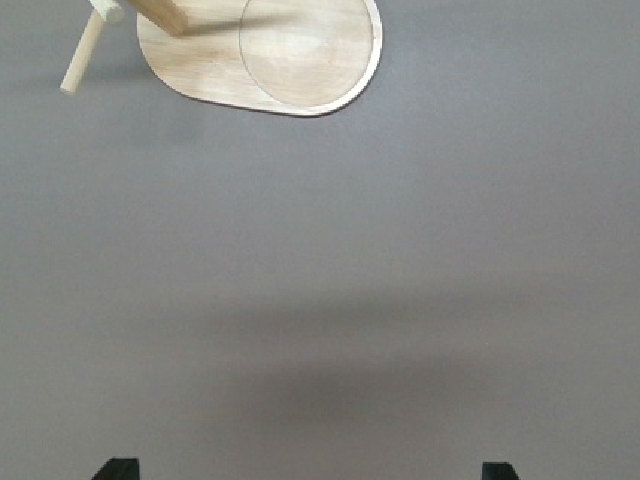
The rack at (270, 32) is less than 900 mm from camera, true?
A: Yes B: No
A: Yes
So how far away from us is point (504, 3) in this picture?
A: 792 mm B: 509 mm
B: 509 mm
How far back from the lens is point (373, 315)?
A: 317 mm B: 549 mm C: 953 mm
B: 549 mm
Quick one: depth of point (127, 306)?
A: 564 mm B: 2704 mm C: 1235 mm
A: 564 mm
Tell me the distance between the camera and point (527, 84).
A: 515 mm B: 870 mm C: 2476 mm D: 1467 mm
A: 515 mm
In this picture, how far from the camera is point (507, 179)?
A: 527 mm B: 1061 mm
A: 527 mm
So how far away from us is point (546, 316) in this picture?
A: 934 mm B: 538 mm
B: 538 mm
Tell me the distance from the viewpoint to point (493, 324).
A: 262 mm B: 543 mm
B: 543 mm
